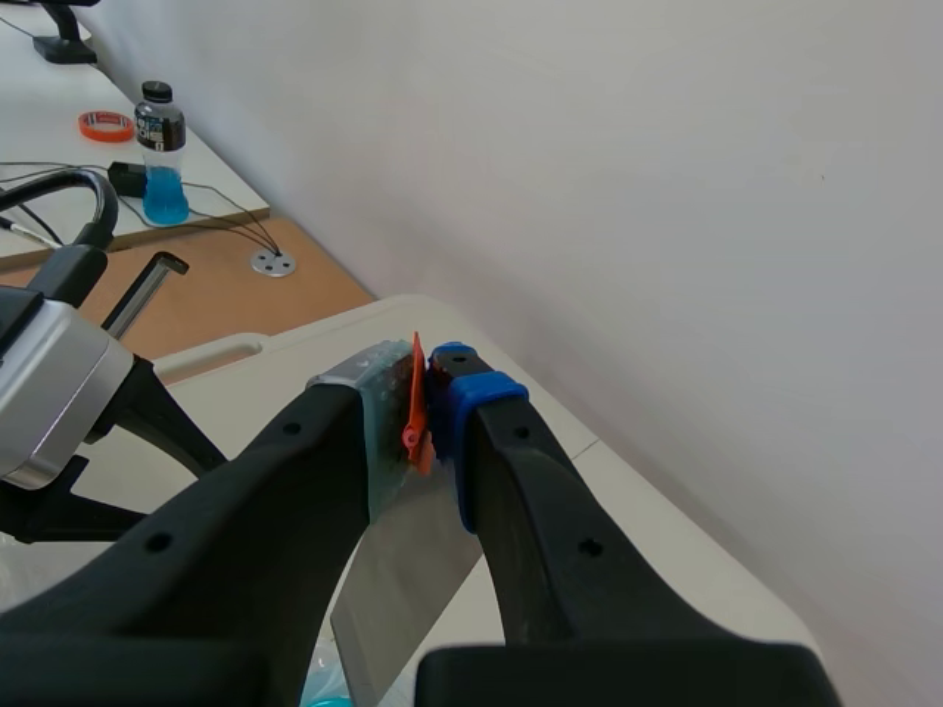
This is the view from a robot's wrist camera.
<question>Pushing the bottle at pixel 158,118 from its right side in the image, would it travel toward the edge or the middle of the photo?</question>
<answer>The edge</answer>
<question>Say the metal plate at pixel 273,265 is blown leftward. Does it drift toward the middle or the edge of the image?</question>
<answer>The edge</answer>
